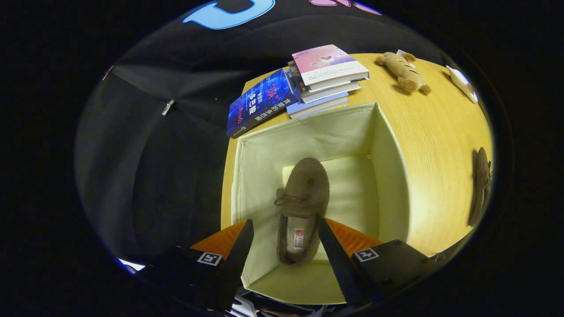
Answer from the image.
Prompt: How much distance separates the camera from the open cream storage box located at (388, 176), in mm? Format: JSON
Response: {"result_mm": 159}

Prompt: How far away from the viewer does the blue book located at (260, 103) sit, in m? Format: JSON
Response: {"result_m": 0.383}

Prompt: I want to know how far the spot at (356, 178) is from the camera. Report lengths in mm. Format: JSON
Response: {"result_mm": 268}

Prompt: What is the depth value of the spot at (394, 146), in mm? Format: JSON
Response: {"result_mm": 115}

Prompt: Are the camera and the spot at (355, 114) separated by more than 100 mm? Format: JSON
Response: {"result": true}

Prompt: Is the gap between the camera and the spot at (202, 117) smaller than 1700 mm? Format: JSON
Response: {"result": true}

